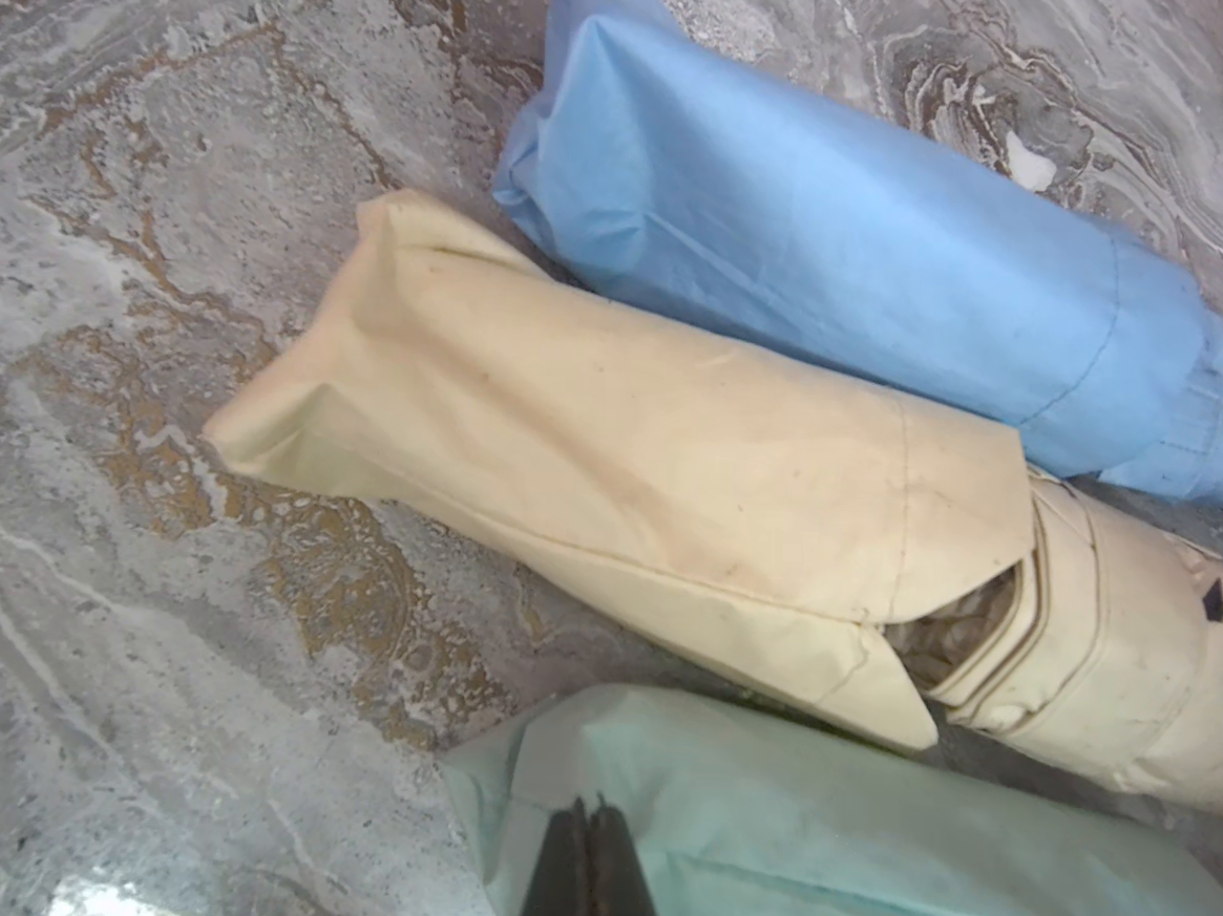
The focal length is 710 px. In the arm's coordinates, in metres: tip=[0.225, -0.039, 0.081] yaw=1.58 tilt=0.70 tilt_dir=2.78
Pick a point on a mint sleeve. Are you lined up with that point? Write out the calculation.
Mint sleeve: at (847, 911)
Spot straight below the gripper: (500, 729)
Gap right in the image ~ 0.050 m
Gap up in the image ~ -0.020 m
Image right, in the arm's axes = (cos(yaw), sin(yaw)) = (cos(1.58), sin(1.58)) = (-0.009, 1.000)
Image up, in the arm's axes = (-sin(yaw), cos(yaw)) = (-1.000, -0.009)
Move = gap right * image right + gap up * image up = 0.050 * (-0.009, 1.000) + (-0.020) * (-1.000, -0.009) = (0.020, 0.050) m
Target = tip + move = (0.225, -0.039) + (0.020, 0.050) = (0.245, 0.011) m
Distance to move = sqrt(0.020**2 + 0.050**2) = 0.054 m
Lined up (within 0.02 m)? 0.054 >= 0.02, so no
